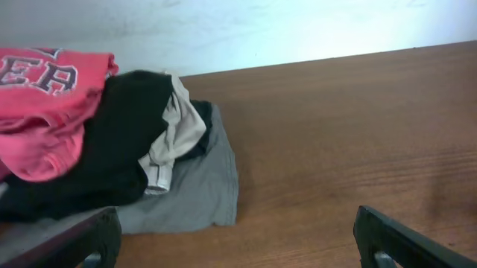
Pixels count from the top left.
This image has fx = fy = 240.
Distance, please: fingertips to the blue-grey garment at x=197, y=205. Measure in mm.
193
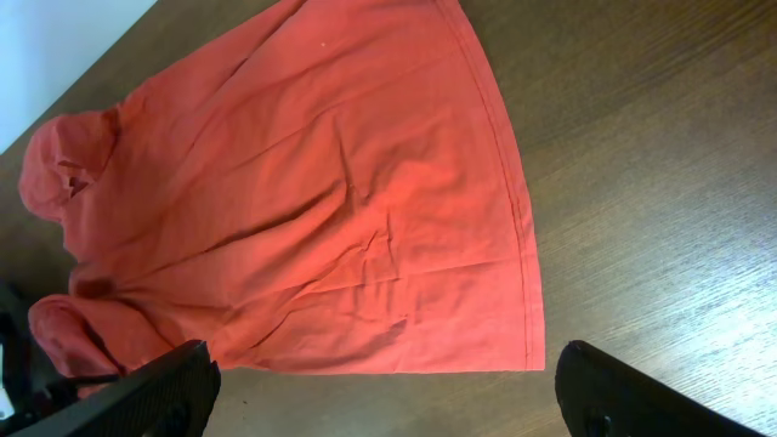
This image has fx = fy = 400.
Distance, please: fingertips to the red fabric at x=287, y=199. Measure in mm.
369
